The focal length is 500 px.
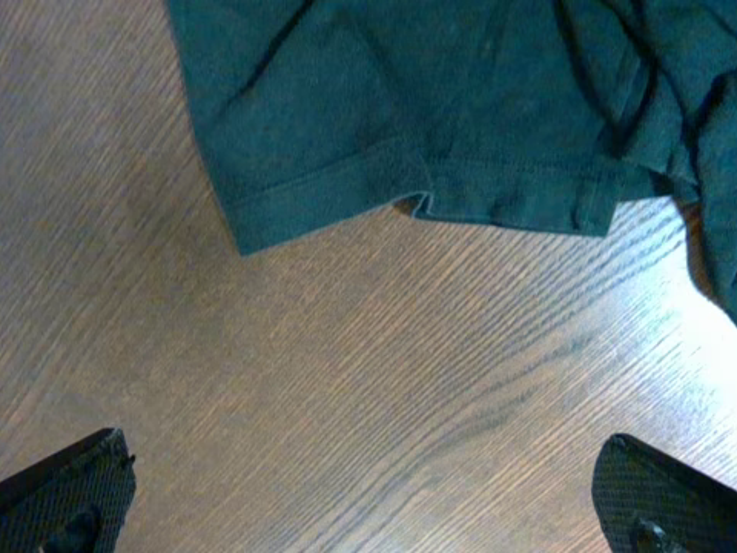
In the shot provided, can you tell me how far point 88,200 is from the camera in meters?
0.228

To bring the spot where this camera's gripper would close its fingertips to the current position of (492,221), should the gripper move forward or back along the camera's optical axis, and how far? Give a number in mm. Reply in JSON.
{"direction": "forward", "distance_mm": 113}

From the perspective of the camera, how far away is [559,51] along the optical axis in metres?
0.189

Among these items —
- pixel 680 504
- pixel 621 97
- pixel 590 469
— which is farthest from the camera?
pixel 590 469

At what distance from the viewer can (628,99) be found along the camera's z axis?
0.605ft

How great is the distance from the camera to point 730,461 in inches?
8.76

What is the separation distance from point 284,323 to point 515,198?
4.53 inches

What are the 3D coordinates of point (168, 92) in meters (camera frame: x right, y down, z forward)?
(-0.087, -0.079, 0.213)

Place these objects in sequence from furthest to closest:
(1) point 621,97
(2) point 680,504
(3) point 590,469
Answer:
1. (3) point 590,469
2. (1) point 621,97
3. (2) point 680,504

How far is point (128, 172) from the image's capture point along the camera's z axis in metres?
0.223

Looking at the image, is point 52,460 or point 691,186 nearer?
point 52,460

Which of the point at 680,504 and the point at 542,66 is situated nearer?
the point at 680,504

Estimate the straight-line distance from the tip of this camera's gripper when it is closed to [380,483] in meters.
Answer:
0.163

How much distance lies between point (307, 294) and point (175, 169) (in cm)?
8.1

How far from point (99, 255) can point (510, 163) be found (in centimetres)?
19.1

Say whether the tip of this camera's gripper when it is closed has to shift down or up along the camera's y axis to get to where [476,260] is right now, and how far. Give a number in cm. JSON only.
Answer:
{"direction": "up", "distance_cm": 4.1}

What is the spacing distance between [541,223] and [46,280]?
231 mm

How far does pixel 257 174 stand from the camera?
213 mm

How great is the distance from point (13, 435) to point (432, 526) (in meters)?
0.225

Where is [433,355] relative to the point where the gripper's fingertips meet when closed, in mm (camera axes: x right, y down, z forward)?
(31, 1, 131)

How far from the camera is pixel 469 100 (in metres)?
0.198

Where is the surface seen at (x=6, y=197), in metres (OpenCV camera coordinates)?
(-0.171, -0.038, 0.232)

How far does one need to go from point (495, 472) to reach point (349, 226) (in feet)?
0.441

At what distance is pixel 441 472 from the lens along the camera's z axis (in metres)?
0.239

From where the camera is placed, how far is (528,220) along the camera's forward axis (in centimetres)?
20.4

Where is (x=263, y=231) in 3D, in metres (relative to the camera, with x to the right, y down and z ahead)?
(-0.046, -0.020, 0.219)

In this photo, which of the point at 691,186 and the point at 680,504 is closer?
the point at 680,504
